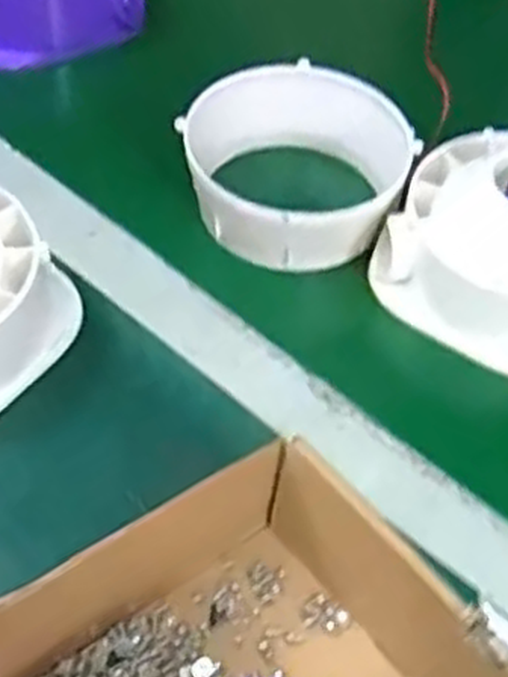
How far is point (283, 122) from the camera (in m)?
0.507
